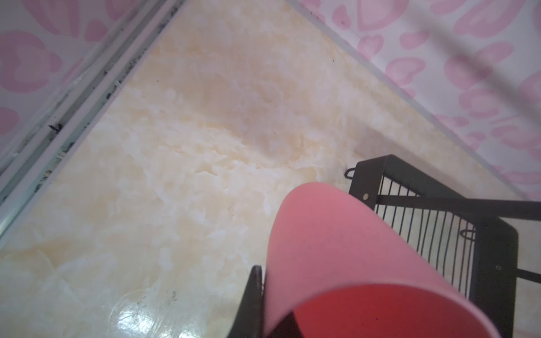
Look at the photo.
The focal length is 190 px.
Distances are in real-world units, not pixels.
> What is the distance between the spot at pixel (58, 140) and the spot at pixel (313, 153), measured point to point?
32.8 cm
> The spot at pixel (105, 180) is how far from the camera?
21.5 cm
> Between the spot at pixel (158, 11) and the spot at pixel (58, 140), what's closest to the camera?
the spot at pixel (58, 140)
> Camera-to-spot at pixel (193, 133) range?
24.6 cm
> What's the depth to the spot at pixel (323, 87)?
31.0 cm
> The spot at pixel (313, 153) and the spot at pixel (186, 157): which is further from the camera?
the spot at pixel (313, 153)
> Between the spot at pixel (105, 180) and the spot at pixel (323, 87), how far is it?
32.5 cm
